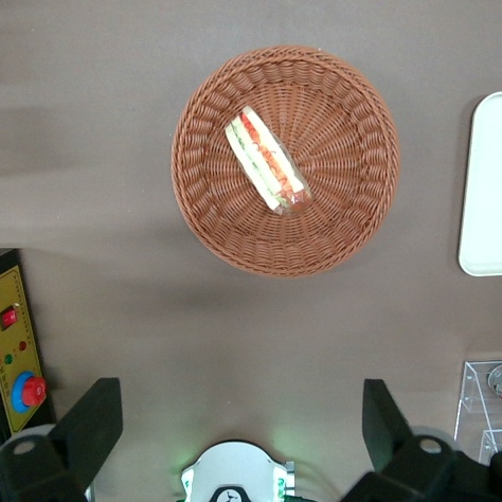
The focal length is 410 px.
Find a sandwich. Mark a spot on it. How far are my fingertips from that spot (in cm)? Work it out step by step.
Where the fingertips would meet: pixel (245, 384), depth ≈ 16.3 cm
Sandwich: pixel (266, 160), depth ≈ 48.5 cm
Ahead = object depth − fingertip depth = 48.5 − 16.3 = 32.2 cm
Right of the fingertips ≈ 0.1 cm
Down from the fingertips ≈ -16.2 cm
Total distance = √(ahead² + right² + down²) = √(32.2² + 0.1² + (-16.2)²) = 36.0 cm
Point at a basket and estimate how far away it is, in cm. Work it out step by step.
Location: (358, 220)
Opposite edges: (284, 46), (284, 276)
Size in pixels = 276 − 46 = 230 px
Actual size ≈ 29.4 cm
Distance from the camera = focal length × actual size / size in pixels = 410 × 29.4 / 230 = 52.4 cm
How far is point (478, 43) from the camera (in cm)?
54.1
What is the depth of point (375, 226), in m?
0.554
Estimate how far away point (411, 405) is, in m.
0.710
